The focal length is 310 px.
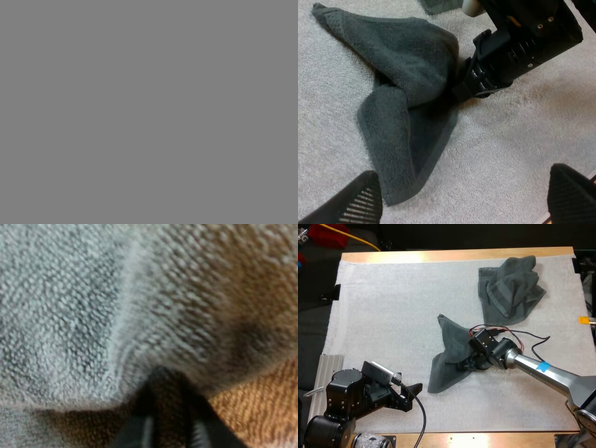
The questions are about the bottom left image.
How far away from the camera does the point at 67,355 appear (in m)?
0.118

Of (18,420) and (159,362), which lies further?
(18,420)

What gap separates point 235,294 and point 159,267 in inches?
1.01

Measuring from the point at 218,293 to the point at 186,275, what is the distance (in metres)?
0.012

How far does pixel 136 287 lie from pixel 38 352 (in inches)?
1.88

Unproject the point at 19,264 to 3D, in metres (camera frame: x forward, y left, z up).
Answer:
(0.110, 0.045, 0.025)

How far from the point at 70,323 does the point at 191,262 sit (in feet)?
0.157

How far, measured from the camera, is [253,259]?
0.317 feet

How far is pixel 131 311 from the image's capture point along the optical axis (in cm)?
10.6

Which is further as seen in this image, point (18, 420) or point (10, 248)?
point (18, 420)

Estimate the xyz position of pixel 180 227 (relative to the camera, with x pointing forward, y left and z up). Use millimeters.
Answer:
(94, -10, 33)

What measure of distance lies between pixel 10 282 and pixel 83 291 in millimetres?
26

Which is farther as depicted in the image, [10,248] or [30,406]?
[30,406]

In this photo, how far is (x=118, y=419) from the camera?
0.127 metres

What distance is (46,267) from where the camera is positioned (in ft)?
0.358

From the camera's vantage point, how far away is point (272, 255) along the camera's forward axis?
9.5 cm

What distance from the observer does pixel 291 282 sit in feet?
0.317

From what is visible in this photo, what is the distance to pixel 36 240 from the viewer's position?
0.351ft

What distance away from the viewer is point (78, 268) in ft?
0.353

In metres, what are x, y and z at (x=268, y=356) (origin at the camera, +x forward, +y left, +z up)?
(0.107, -0.041, -0.007)

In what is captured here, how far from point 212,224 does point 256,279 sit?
0.87 inches
